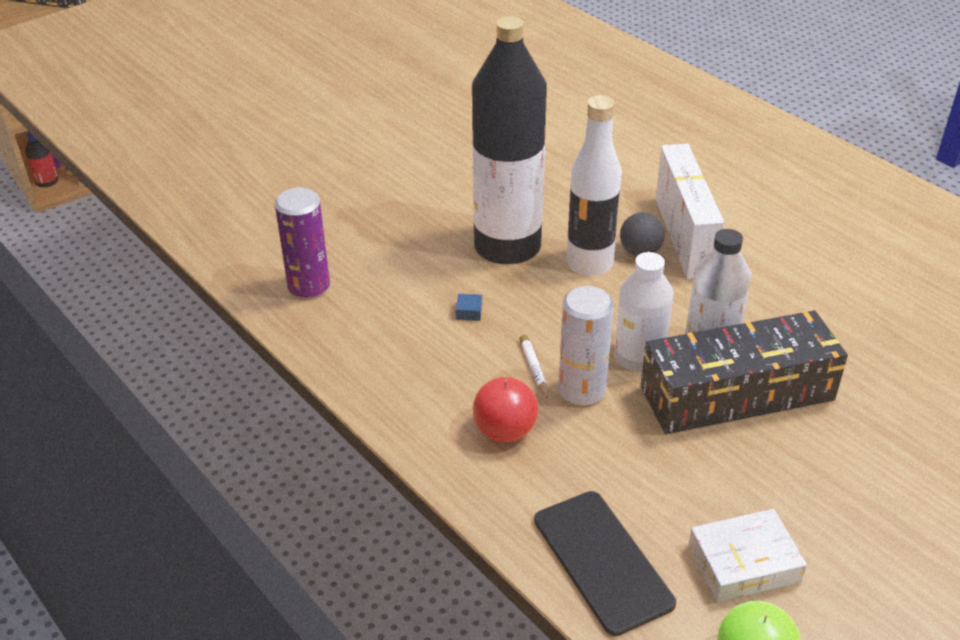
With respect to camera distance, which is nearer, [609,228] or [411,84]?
[609,228]

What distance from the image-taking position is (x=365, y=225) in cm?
150.2

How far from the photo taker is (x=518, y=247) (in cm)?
142.2

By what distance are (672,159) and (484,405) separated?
1.563 ft

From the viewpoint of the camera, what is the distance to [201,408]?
2.406 meters

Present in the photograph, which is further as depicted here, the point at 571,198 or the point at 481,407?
the point at 571,198

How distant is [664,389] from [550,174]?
1.618 feet

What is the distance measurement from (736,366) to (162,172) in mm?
865

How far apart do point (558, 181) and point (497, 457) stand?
0.517 meters

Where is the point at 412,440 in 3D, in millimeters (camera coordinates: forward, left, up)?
(1214, 72, -129)

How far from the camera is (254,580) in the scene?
68.4 centimetres

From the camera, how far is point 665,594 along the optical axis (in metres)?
1.055

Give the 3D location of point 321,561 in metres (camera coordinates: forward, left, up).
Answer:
(2.107, 0.295, -0.450)

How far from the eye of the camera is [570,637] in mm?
1031

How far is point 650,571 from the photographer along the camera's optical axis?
3.526 feet

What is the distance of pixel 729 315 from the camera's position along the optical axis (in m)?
1.245
